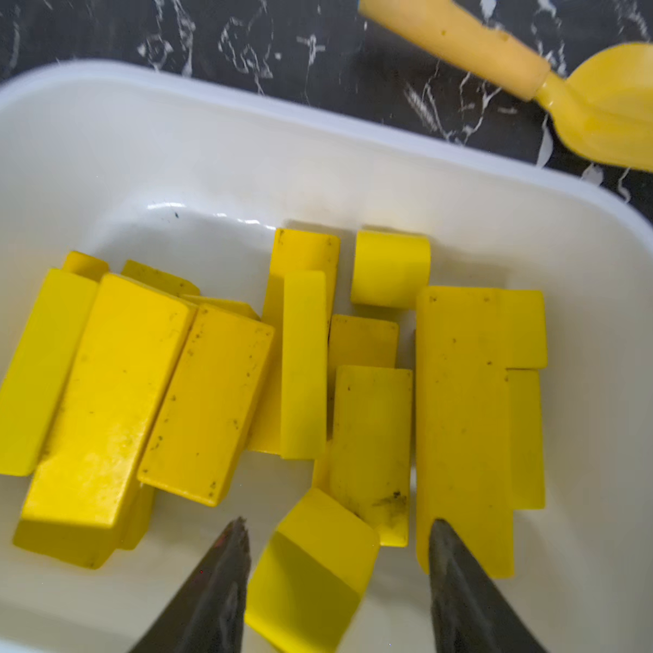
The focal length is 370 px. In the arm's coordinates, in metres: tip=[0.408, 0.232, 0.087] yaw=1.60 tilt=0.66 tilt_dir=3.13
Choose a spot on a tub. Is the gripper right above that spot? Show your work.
Tub: pixel (60, 142)
Going straight down, the gripper lands at: (340, 514)
Offset right in the picture ≈ -0.098 m
Offset up in the picture ≈ 0.116 m
Picture right, in the arm's axes = (cos(yaw), sin(yaw)) = (cos(1.60), sin(1.60)) = (-0.029, 1.000)
Picture up, in the arm's axes = (-sin(yaw), cos(yaw)) = (-1.000, -0.029)
Move = offset right * picture right + offset up * picture up = -0.098 * (-0.029, 1.000) + 0.116 * (-1.000, -0.029) = (-0.113, -0.101) m
Goal = tip + move = (0.408, 0.232) + (-0.113, -0.101) = (0.295, 0.131) m
Length of the move = sqrt((-0.113)^2 + (-0.101)^2) = 0.152 m
Lined up (within 0.02 m)? 0.152 >= 0.02, so no
